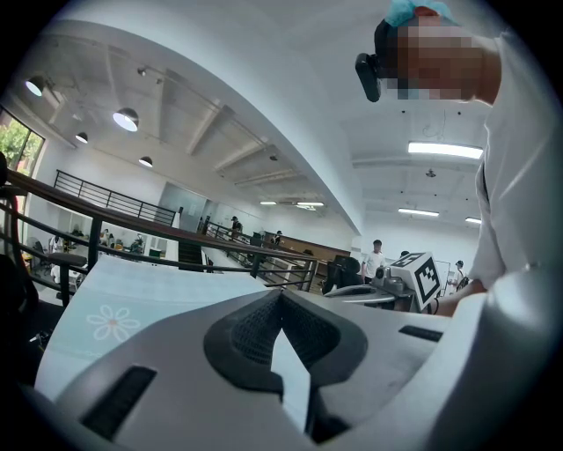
> Work out which of the spot at pixel 179,218 and the spot at pixel 281,319 is closer to the camera.
1. the spot at pixel 179,218
2. the spot at pixel 281,319
2.
> distance the spot at pixel 389,272 and the spot at pixel 235,191
1. 6.8 m
2. 3.6 m
3. 12.8 m
1.
> Could you estimate how far the spot at pixel 235,191 is from the camera?
1. 6.3 m
2. 10.7 m
1.
> which one is more distant the spot at pixel 188,126 or the spot at pixel 389,272
1. the spot at pixel 188,126
2. the spot at pixel 389,272
1.
> Would you say the spot at pixel 358,172 sits under 2 m away from the camera?
1. Yes
2. No
2.
> So how far is the spot at pixel 281,319 from the spot at pixel 188,126?
1. 5.2 m
2. 2.6 m
1.
> does the camera sit more than 0.7 m from the spot at pixel 267,106
1. No
2. Yes
2.
> From the spot at pixel 179,218, how far is the spot at pixel 358,172?
1. 1.5 m
2. 4.0 m
3. 6.3 m
4. 2.5 m
3.
